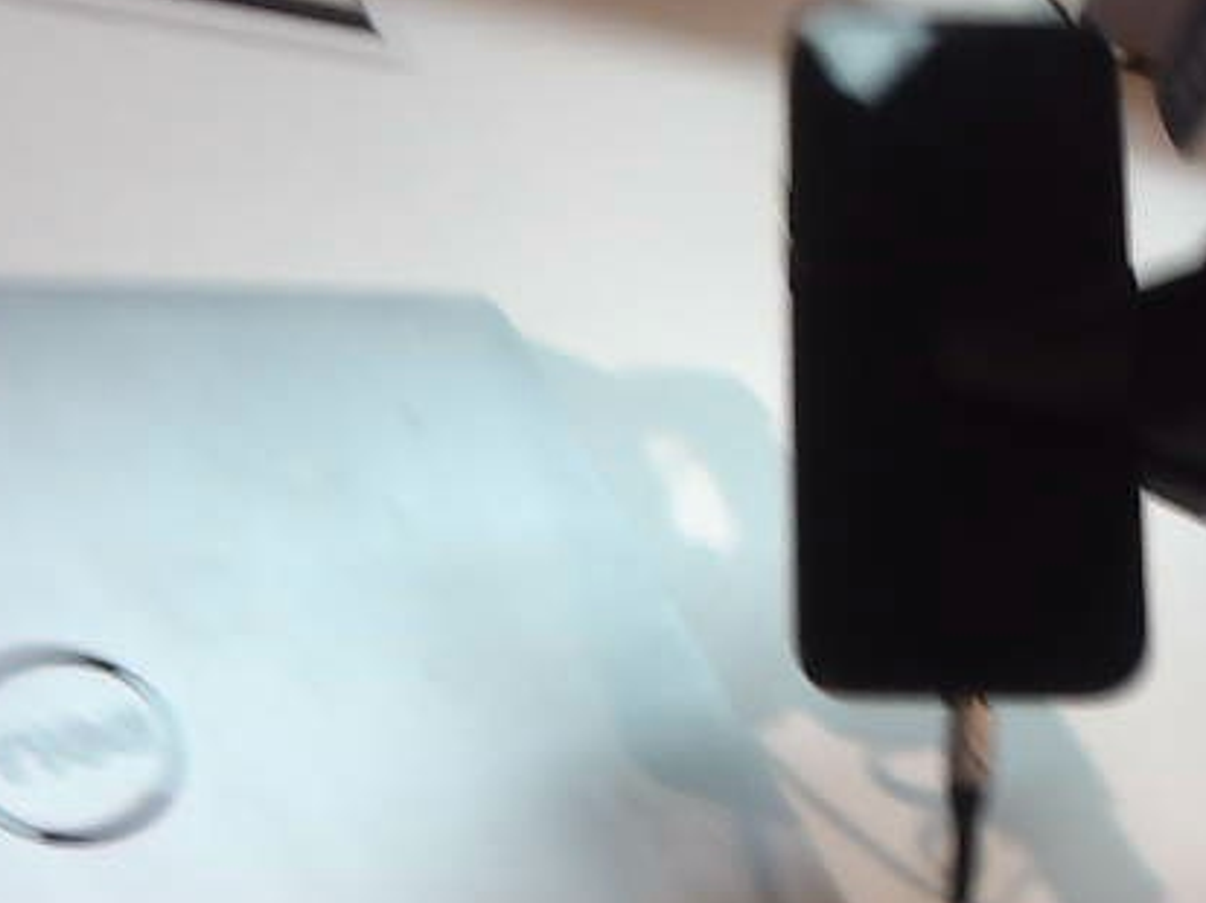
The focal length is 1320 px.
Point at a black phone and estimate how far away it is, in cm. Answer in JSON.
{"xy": [965, 508], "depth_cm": 29.8}
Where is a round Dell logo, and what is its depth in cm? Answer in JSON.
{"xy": [65, 752], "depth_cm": 25.2}
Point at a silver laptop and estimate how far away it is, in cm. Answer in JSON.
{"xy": [292, 767], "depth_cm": 27.7}
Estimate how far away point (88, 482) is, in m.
0.288
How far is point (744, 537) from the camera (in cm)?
44.0
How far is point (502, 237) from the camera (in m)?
0.458
